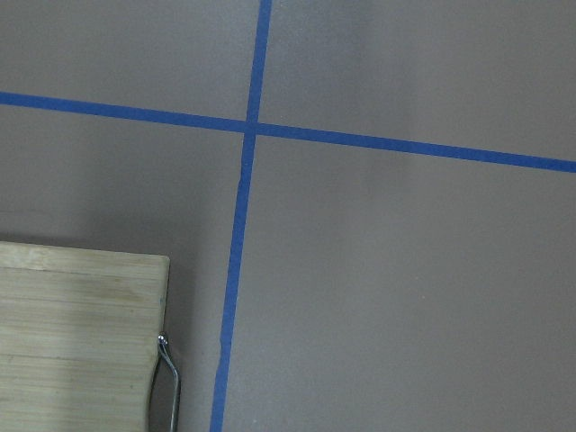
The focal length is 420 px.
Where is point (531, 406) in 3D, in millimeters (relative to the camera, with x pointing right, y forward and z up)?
(216, 369, -171)

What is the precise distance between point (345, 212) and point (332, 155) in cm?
5.2

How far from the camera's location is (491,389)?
1.205 ft

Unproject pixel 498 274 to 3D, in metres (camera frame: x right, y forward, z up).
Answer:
(0.186, 0.371, -0.053)

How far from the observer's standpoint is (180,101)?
357 millimetres

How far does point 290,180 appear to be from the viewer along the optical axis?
0.36 metres

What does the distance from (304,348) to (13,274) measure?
0.24 metres

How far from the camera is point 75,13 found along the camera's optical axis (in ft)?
1.16

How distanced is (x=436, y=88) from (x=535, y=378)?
27.4 centimetres

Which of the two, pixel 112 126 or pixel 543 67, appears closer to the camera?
pixel 112 126

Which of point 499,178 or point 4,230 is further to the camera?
point 499,178

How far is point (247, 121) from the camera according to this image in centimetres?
36.1

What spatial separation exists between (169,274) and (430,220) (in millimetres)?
231

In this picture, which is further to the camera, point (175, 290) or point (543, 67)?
point (543, 67)

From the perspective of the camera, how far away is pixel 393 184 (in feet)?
1.21

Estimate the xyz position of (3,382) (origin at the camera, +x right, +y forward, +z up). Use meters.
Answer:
(-0.223, 0.323, -0.132)

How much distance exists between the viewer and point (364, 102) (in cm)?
36.8

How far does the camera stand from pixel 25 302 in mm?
326

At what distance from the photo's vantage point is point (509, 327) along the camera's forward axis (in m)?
0.37

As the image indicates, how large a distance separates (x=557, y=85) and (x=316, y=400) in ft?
1.17

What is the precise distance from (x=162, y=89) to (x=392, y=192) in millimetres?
219
